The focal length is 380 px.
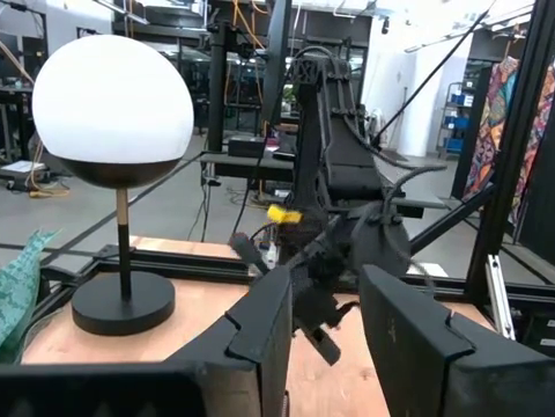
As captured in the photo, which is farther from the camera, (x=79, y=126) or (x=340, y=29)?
(x=340, y=29)

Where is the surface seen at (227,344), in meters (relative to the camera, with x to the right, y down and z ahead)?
(-0.008, 0.022, 0.062)

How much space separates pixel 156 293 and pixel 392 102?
191.12 inches

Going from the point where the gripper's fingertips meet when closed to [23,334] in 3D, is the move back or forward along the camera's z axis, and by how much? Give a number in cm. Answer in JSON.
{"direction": "forward", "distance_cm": 19.0}

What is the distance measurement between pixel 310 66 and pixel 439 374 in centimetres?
51.6

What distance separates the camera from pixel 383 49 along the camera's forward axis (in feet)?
15.590

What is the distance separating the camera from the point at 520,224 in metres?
3.560

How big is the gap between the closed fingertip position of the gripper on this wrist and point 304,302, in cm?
26.3

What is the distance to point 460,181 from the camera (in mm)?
4378

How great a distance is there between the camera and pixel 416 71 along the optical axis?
15.658 ft

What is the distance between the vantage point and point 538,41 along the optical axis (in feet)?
1.874

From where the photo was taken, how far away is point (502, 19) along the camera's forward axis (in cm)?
452.4

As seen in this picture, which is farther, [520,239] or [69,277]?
[520,239]

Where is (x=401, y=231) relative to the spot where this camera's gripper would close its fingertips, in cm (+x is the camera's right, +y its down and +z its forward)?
(10.8, 0.2, 25.3)

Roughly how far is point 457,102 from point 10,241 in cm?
506.1

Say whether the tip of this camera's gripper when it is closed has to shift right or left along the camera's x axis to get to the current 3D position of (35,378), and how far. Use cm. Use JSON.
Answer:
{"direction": "left", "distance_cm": 3.6}

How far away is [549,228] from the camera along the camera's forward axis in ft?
10.455

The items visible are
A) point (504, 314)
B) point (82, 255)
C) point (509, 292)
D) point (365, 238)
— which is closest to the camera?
point (365, 238)

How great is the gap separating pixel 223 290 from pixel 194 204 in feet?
10.635

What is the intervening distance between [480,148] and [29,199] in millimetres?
4641

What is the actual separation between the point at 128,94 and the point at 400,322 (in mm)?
463

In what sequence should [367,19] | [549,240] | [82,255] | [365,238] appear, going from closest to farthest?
[365,238] → [82,255] → [549,240] → [367,19]

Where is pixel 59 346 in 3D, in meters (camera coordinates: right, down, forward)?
(-0.295, 0.187, 0.510)

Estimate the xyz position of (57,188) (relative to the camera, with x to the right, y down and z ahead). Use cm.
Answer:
(-232.0, -21.3, 400.0)

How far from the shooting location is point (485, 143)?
3939mm

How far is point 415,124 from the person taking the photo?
4.934m

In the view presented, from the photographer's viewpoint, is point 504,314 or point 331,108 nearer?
point 331,108
